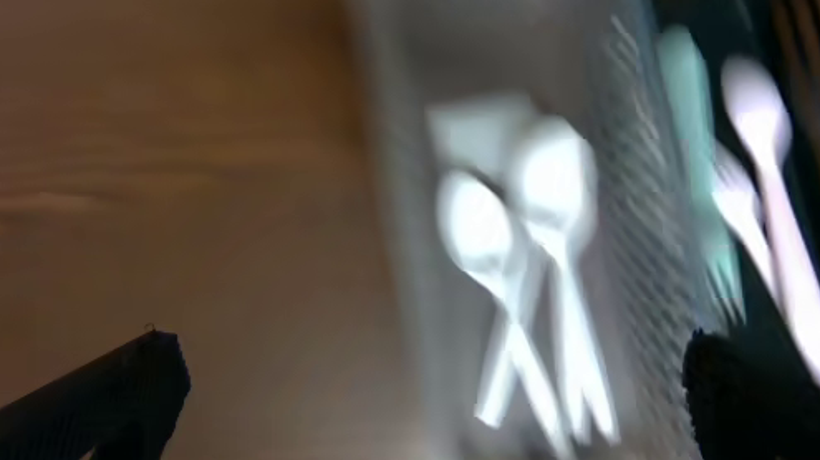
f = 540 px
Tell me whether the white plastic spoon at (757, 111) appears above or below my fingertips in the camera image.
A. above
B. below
A
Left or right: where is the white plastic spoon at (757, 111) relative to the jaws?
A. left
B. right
B
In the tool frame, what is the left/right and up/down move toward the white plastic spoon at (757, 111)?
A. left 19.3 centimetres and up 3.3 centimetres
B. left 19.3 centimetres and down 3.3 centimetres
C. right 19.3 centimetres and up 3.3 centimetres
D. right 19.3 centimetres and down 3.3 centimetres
D
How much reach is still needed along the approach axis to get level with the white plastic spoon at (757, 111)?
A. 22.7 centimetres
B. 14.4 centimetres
A
